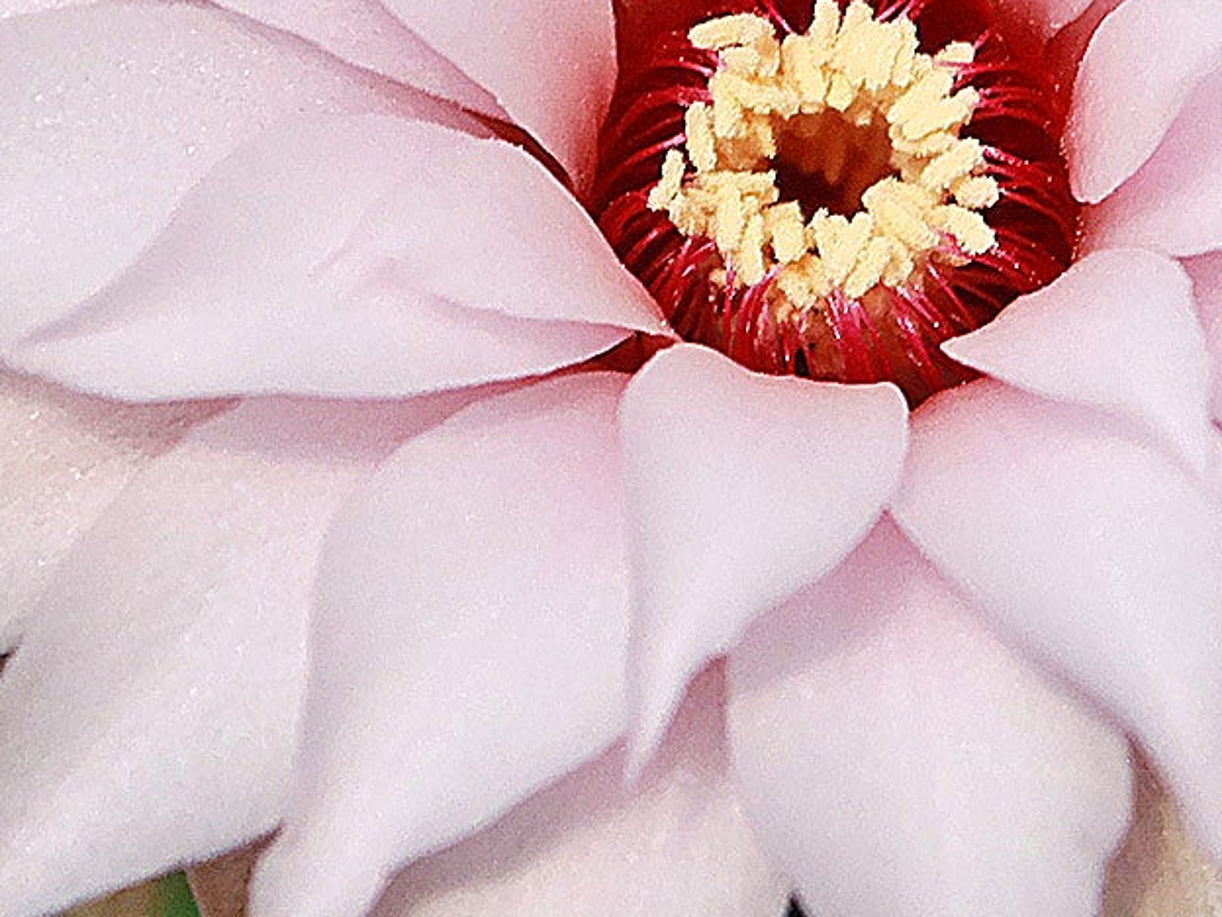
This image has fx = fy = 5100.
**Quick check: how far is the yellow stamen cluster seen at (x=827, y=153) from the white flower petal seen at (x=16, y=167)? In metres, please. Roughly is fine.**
0.03 m

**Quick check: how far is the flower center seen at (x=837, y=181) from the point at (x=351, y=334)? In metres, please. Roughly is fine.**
0.03 m

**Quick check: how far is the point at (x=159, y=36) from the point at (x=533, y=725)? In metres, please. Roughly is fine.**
0.02 m

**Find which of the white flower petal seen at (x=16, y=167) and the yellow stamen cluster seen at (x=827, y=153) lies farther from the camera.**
The yellow stamen cluster

